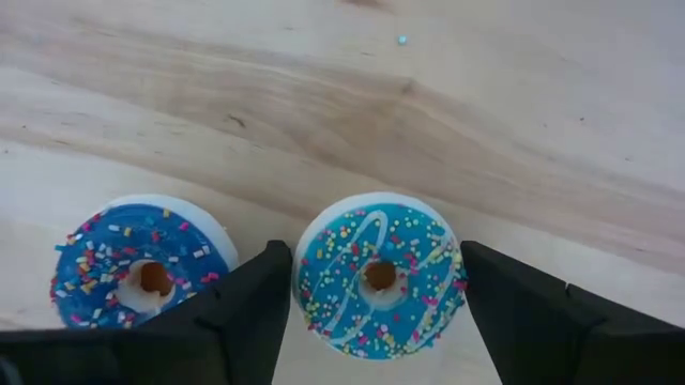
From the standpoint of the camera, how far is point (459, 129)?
0.330 feet

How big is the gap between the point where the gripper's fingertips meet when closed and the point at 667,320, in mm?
95

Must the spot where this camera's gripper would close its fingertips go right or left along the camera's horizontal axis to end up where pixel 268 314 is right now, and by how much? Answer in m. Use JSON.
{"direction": "left", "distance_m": 0.028}

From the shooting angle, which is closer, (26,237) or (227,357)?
(227,357)

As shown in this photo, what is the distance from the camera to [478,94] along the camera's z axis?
9.9 cm

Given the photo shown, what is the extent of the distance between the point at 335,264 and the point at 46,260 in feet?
0.279

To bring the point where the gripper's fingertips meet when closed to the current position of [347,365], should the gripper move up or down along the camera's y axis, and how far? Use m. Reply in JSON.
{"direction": "down", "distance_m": 0.034}

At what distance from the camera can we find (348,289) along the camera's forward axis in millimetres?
85

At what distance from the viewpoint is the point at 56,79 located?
94mm

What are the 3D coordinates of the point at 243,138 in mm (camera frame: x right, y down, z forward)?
(-28, -16, 98)

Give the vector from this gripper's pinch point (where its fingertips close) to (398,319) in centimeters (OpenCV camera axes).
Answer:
(0.3, 1.2, -2.2)

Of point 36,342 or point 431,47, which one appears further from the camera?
point 431,47

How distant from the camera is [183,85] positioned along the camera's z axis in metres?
0.096

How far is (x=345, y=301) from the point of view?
86 millimetres

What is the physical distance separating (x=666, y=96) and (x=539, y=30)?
0.043 metres

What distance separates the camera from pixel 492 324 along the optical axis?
8.7cm

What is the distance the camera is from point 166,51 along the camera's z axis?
9.4 centimetres

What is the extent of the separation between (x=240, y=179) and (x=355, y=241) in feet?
0.129

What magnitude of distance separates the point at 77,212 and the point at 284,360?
0.074 meters

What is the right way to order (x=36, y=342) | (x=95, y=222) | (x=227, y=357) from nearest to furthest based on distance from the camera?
(x=36, y=342) → (x=227, y=357) → (x=95, y=222)

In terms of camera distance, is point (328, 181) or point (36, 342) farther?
point (328, 181)

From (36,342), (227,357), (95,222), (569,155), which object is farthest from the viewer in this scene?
(569,155)

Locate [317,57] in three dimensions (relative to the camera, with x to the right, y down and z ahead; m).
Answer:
(-0.007, -0.038, 0.096)

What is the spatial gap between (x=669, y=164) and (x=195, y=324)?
135mm

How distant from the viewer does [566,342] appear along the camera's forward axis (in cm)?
6.3

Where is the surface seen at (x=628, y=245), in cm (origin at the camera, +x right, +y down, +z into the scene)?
(8.8, 1.6, 10.7)

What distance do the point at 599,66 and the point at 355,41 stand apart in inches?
2.79
